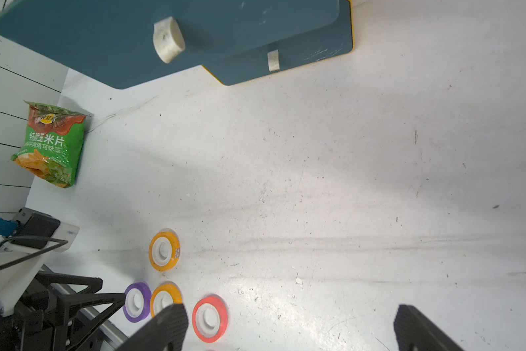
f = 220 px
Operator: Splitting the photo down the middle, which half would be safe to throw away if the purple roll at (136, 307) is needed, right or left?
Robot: Right.
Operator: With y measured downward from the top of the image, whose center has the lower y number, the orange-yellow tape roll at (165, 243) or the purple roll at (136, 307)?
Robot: The orange-yellow tape roll.
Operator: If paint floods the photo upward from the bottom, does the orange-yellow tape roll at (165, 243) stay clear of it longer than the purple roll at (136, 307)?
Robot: Yes.
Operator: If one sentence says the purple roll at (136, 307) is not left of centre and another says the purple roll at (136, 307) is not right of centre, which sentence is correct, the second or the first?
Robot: The second.
